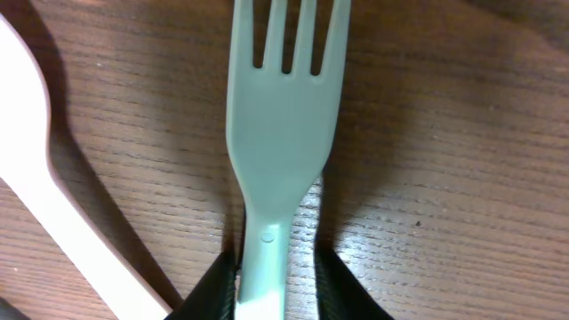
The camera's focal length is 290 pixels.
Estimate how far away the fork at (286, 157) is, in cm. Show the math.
Real size: about 2.3 cm
Opposite edges: (229, 153), (325, 161)
Size in pixels = sqrt((325 - 229)^2 + (161 - 153)^2) = 96 px
Depth = focal length * real size / size in pixels = 290 * 2.3 / 96 = 6.9 cm
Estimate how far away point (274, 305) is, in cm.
8.6
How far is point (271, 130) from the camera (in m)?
0.07
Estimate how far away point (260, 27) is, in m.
0.06
